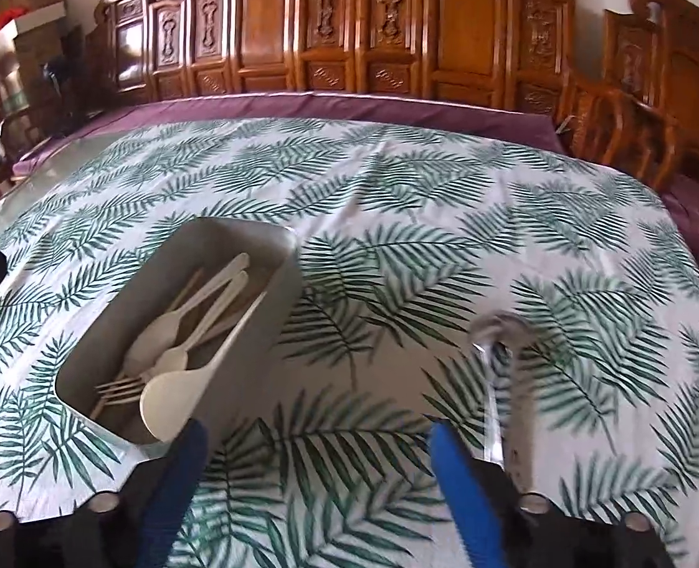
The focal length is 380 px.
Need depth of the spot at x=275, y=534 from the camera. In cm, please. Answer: 18.8 cm
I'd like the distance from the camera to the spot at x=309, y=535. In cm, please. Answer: 18.9 cm
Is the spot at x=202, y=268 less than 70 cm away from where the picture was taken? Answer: yes
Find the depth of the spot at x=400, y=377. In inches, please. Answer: 10.7 in
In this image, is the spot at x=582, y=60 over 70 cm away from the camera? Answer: yes
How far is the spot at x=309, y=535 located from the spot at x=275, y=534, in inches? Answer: 0.8 in
